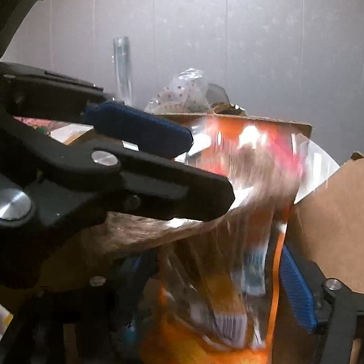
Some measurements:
Input: For my depth test, please say which of the surface at <324, 171> and the surface at <319, 88> is the farther object.
Output: the surface at <319, 88>
Input: How distant is the surface at <324, 171> from the surface at <151, 78>?
Output: ~106.3 cm
Input: Depth estimate for the surface at <151, 78>, please.
Output: ~116.6 cm
Input: How much distance lies between the surface at <328, 133> and the surface at <314, 119>, point to point?
Output: ~13.2 cm
Input: Tell me how far into the scene the surface at <338, 123> sits, measured from the camera.
Output: ~103.6 cm
